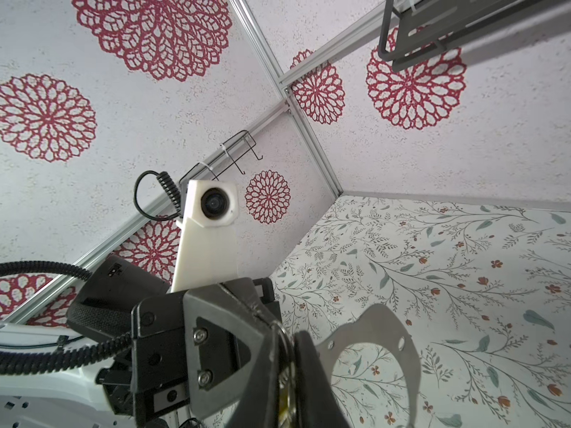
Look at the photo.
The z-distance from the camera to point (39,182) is 52.3 centimeters.
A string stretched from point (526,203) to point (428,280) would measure 23.9 centimeters.
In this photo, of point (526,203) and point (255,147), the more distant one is point (255,147).
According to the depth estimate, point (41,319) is 55.3 centimeters from the camera.
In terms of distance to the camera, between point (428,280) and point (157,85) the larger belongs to point (157,85).
